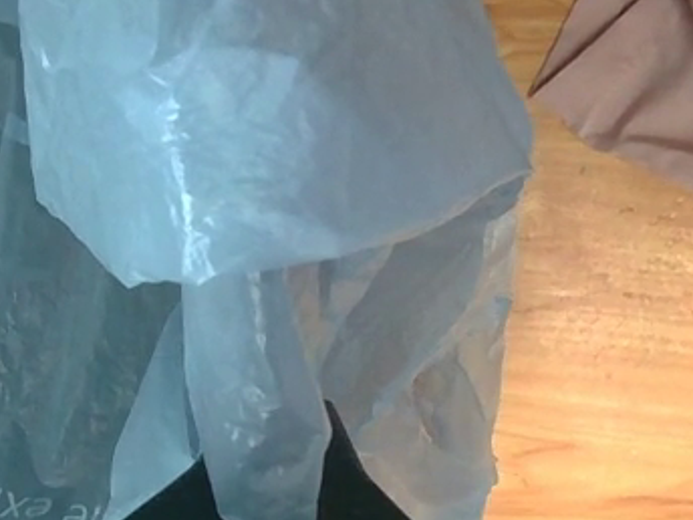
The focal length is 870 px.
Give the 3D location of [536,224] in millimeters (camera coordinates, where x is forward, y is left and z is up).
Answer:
(384, -83, 15)

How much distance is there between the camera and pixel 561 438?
1.298 feet

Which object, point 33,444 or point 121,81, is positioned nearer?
point 121,81

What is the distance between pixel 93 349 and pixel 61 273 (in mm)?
32

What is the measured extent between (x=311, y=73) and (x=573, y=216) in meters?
0.30

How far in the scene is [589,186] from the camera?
378 millimetres

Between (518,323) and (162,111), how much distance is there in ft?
1.04

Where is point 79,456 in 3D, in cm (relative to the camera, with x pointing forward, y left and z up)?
(28.1, 8.8, -6.5)

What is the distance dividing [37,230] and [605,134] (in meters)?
0.23

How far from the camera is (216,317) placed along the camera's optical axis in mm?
91

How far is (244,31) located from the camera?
9.1 cm

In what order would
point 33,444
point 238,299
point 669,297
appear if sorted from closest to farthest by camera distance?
point 238,299 → point 33,444 → point 669,297

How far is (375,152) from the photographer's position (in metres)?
0.10

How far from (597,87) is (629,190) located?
4.7 cm

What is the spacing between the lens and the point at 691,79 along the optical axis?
344mm

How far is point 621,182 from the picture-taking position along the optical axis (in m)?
0.38

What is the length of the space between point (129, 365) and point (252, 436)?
0.749 ft

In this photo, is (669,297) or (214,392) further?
(669,297)

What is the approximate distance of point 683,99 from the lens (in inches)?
13.60

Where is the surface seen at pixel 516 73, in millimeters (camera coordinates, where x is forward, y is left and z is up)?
(375, -72, 79)

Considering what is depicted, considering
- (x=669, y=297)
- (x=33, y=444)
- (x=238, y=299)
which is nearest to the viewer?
(x=238, y=299)

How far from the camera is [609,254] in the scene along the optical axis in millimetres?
381
